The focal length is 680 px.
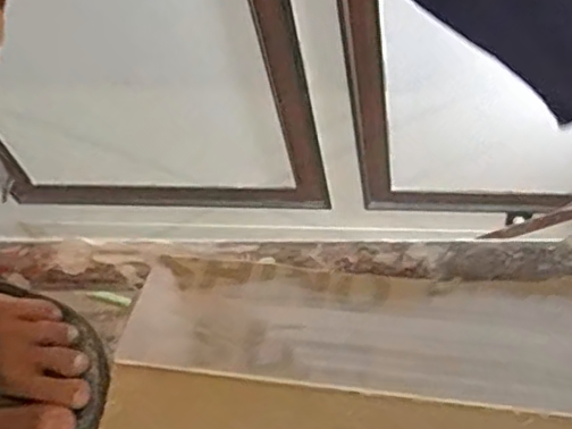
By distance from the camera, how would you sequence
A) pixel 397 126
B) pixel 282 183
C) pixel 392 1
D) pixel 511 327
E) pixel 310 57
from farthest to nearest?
pixel 282 183 > pixel 397 126 > pixel 310 57 > pixel 392 1 > pixel 511 327

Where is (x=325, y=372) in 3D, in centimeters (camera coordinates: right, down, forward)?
(2.8, 10.5, 45.3)

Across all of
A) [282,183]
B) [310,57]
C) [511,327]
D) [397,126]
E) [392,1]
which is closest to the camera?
[511,327]

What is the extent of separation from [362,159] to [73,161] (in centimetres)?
83.1

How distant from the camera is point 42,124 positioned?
206.5 centimetres

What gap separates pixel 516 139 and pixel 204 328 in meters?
1.342

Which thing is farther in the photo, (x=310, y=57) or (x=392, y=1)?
(x=310, y=57)

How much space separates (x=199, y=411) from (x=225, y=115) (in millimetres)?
1467

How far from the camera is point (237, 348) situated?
47.9cm

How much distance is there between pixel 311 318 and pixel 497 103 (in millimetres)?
1254

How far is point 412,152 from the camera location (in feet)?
6.130

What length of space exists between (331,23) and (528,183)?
0.700m

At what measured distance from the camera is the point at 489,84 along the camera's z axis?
1.553 m

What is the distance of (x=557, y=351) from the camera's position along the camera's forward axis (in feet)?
1.427

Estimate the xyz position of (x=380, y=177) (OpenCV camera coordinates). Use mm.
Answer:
(281, -107, 1960)

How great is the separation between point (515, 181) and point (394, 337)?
4.751ft

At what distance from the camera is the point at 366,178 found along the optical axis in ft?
6.372

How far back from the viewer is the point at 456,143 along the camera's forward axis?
1.771 m

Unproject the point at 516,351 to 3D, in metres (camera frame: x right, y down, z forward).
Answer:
(0.157, 0.094, 0.439)

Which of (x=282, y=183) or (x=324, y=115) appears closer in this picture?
(x=324, y=115)

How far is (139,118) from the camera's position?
6.522 feet

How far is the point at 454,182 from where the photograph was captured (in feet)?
6.201

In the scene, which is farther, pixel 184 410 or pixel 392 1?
pixel 392 1
